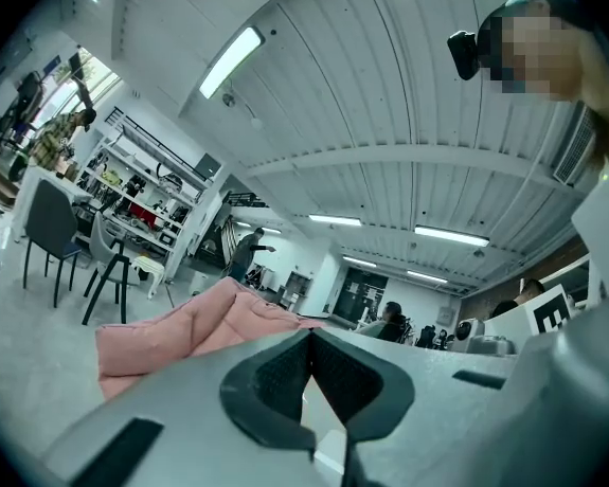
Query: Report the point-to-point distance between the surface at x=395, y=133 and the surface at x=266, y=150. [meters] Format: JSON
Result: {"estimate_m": 2.10}
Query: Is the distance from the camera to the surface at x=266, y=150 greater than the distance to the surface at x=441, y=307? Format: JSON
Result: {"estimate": false}
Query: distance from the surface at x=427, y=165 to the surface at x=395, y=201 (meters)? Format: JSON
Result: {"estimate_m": 0.92}
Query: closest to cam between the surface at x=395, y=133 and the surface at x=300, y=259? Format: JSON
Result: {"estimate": "surface at x=395, y=133"}
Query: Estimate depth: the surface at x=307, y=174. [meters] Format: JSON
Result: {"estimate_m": 2.81}
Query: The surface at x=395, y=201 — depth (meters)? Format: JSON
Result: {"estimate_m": 2.45}
